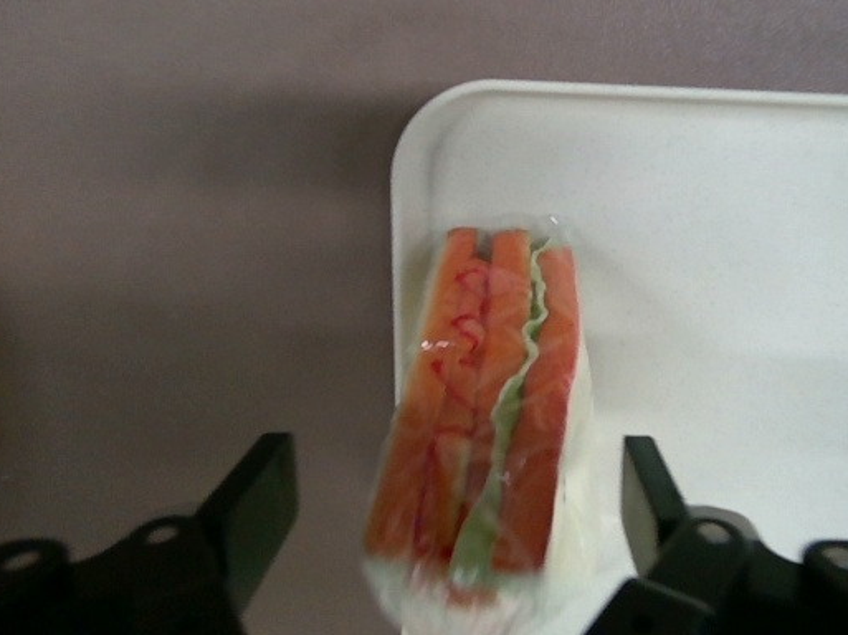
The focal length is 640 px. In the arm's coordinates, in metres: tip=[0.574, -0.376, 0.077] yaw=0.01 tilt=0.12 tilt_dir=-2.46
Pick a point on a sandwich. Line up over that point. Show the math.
Sandwich: at (490, 402)
Where the gripper would land: (462, 452)
Error right in the picture ≈ 0.007 m
Error up in the picture ≈ 0.011 m
Picture right, in the arm's axes = (cos(yaw), sin(yaw)) = (cos(0.01), sin(0.01)) = (1.000, 0.010)
Picture up, in the arm's axes = (-sin(yaw), cos(yaw)) = (-0.010, 1.000)
Move = error right × picture right + error up × picture up = 0.007 × (1.000, 0.010) + 0.011 × (-0.010, 1.000) = (0.007, 0.011) m
Goal = tip + move = (0.574, -0.376) + (0.007, 0.011) = (0.581, -0.365) m
Distance to move = √(0.007² + 0.011²) = 0.013 m
Already lined up (within 0.02 m)? 0.013 < 0.02, so yes
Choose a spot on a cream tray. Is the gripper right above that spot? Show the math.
Cream tray: at (802, 272)
Where the gripper would land: (462, 452)
Error right in the picture ≈ 0.107 m
Error up in the picture ≈ 0.027 m
Picture right, in the arm's axes = (cos(yaw), sin(yaw)) = (cos(0.01), sin(0.01)) = (1.000, 0.010)
Picture up, in the arm's axes = (-sin(yaw), cos(yaw)) = (-0.010, 1.000)
Move = error right × picture right + error up × picture up = 0.107 × (1.000, 0.010) + 0.027 × (-0.010, 1.000) = (0.107, 0.028) m
Goal = tip + move = (0.574, -0.376) + (0.107, 0.028) = (0.681, -0.348) m
Distance to move = √(0.107² + 0.028²) = 0.111 m
Lined up (within 0.02 m)? 0.111 ≥ 0.02, so no
